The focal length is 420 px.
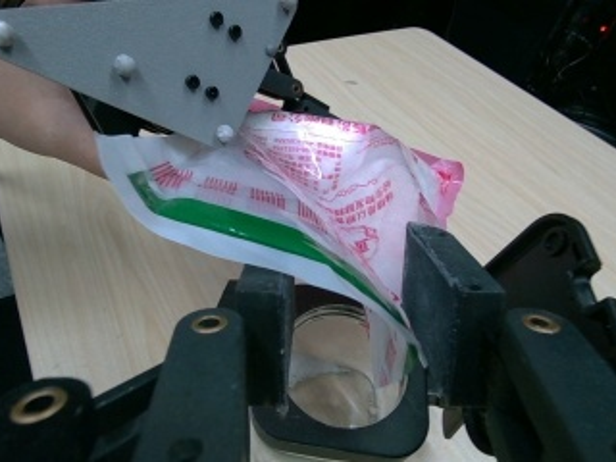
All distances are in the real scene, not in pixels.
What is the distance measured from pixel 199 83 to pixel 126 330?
0.196 m

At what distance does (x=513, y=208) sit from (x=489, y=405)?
1.159ft

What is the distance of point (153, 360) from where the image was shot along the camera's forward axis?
0.259 metres

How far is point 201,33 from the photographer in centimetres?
12.7

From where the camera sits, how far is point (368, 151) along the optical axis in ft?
0.548

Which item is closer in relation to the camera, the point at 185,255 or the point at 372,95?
the point at 185,255

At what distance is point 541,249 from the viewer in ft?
0.506

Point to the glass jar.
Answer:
(337,370)

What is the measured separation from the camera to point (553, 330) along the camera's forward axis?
69mm

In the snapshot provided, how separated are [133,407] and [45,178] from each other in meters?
0.355

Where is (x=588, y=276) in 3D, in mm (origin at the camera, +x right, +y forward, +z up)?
(91, 133, -15)

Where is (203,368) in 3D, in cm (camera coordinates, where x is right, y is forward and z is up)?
(-1.5, 6.1, -2.0)

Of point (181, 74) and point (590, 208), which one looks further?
point (590, 208)

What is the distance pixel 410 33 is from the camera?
0.633 m

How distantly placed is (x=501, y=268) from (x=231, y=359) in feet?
0.480

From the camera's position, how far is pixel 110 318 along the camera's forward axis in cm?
27.5

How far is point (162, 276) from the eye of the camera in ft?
0.987

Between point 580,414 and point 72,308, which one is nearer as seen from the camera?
point 580,414
